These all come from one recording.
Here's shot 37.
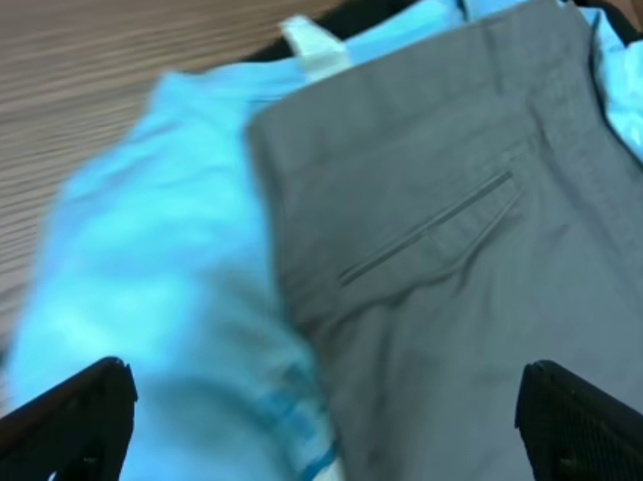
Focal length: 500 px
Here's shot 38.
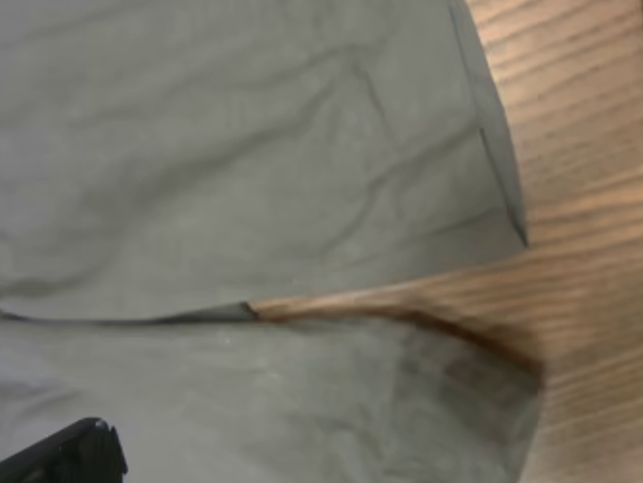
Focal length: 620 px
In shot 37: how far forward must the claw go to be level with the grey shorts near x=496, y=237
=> 183 mm
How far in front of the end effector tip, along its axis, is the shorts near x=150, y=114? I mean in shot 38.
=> 231 mm
